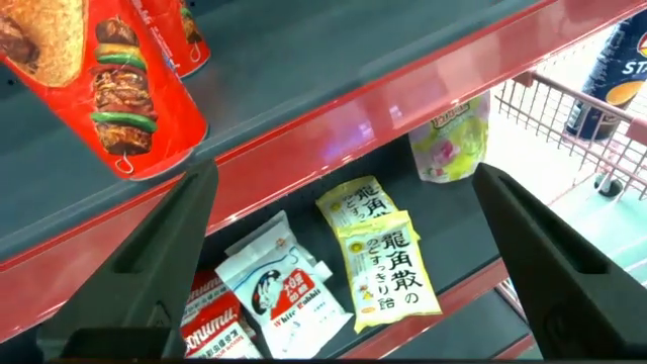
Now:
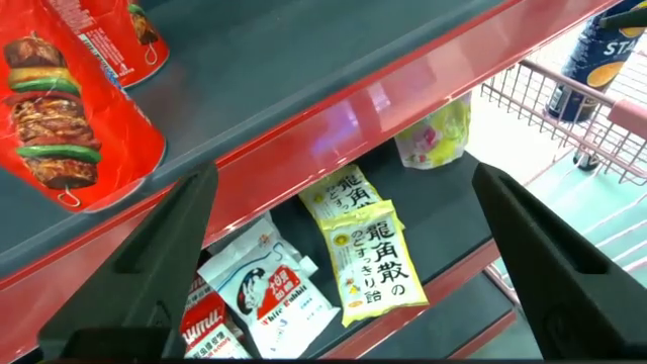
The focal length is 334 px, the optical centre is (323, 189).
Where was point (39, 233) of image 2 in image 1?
[96, 195]
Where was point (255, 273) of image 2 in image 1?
[270, 275]
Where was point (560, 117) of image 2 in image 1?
[578, 135]
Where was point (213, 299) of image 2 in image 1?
[229, 298]
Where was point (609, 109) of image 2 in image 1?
[627, 125]
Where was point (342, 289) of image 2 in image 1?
[355, 295]
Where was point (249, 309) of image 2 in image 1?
[263, 310]
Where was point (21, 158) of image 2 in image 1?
[93, 122]
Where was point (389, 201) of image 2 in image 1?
[405, 212]
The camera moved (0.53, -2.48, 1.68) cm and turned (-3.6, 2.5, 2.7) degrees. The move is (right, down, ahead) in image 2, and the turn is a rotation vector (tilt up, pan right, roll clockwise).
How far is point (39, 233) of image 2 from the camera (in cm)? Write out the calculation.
Same point in image 1: (96, 195)
Lens distortion: small
With the camera's turn undone = (96, 195) rotated by (3.6, -2.5, -2.7) degrees = (74, 185)
Shift in y = 185 - 233 = -48 px
Pixels from centre = 185 - 189 = -4 px
Depth = (focal length · move down - pixels from centre · move ahead) / shift = (334 · (-2.48) - (-4) · 1.68) / (-48) = (-828.32 - (-6.72)) / (-48) = -821.6 / (-48) = 17.1 cm
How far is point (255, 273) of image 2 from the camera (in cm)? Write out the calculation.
Same point in image 1: (270, 275)
Lens distortion: small
With the camera's turn undone = (270, 275) rotated by (3.6, -2.5, -2.7) degrees = (259, 256)
Shift in y = 256 - 273 = -17 px
Pixels from centre = 256 - 189 = 67 px
Depth = (focal length · move down - pixels from centre · move ahead) / shift = (334 · (-2.48) - 67 · 1.68) / (-17) = (-828.32 - 112.56) / (-17) = -940.88 / (-17) = 55.3 cm
